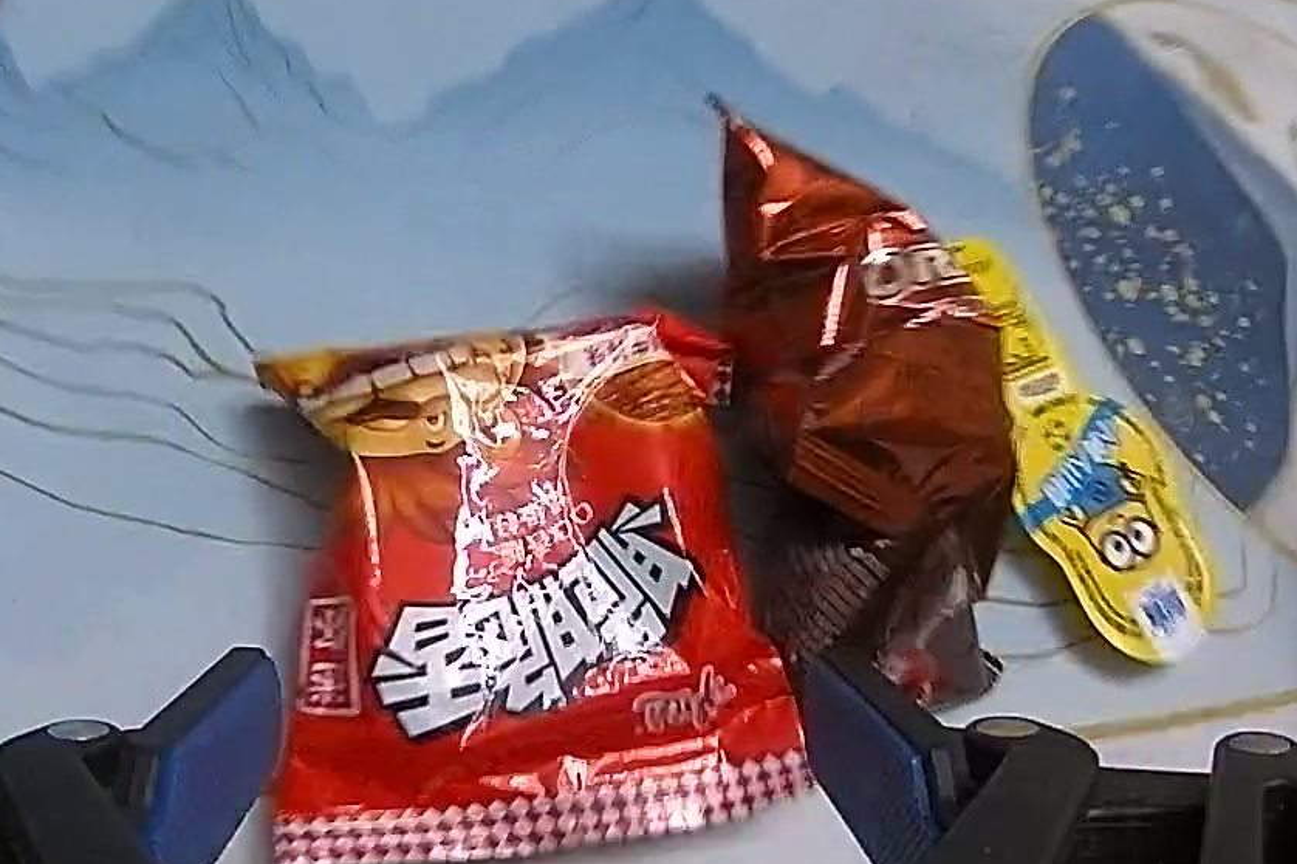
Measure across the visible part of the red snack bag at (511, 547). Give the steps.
Physical size ≈ 9.9 cm
Edge pixels: (487, 335), (546, 850)
Size in pixels = √((546 - 487)² + (850 - 335)²) = 518 px
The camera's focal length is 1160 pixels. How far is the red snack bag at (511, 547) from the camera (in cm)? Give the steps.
Depth = focal length × physical size / size in pixels = 1160 × 9.9 / 518 = 22.2 cm
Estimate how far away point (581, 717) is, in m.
0.204
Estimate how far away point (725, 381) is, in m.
0.236
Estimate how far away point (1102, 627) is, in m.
0.240
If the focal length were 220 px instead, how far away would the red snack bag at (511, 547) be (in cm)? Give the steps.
Depth = focal length × physical size / size in pixels = 220 × 9.9 / 518 = 4.2 cm
